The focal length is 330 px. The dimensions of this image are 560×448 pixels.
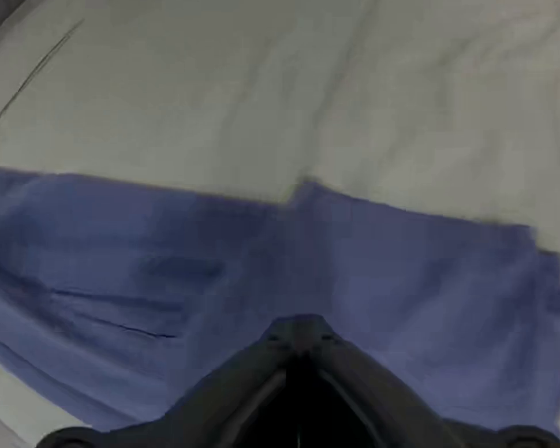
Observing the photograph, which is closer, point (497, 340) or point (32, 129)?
point (497, 340)

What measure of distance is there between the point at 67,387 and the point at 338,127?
0.962 ft

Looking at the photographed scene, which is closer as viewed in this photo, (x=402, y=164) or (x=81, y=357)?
(x=81, y=357)

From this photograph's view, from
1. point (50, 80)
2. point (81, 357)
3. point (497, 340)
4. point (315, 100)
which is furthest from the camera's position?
point (50, 80)

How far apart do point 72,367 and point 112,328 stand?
0.045 metres

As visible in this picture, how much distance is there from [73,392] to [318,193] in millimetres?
232

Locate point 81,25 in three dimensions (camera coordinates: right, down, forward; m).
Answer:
(-0.362, -0.340, 0.443)

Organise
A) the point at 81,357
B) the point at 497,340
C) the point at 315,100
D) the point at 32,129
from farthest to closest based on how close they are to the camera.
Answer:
the point at 32,129 → the point at 315,100 → the point at 81,357 → the point at 497,340

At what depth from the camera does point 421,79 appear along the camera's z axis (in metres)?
0.275

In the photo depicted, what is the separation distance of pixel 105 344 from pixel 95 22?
0.525 m

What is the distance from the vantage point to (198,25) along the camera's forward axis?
36.6 centimetres

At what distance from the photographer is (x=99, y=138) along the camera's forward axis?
297 mm

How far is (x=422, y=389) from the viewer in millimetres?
168

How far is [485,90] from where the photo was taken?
261 millimetres

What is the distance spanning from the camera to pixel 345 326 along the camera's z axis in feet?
0.615

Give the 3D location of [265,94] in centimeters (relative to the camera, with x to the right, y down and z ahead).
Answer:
(-1.4, -12.0, 28.8)

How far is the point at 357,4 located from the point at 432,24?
0.101m

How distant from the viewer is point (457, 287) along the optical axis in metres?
0.187

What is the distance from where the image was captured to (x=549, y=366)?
6.10 inches

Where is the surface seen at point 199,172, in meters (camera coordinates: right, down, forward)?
(-0.066, -0.041, 0.259)

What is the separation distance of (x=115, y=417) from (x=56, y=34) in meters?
0.631

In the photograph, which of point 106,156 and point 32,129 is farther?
point 32,129

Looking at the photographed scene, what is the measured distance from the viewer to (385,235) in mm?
211
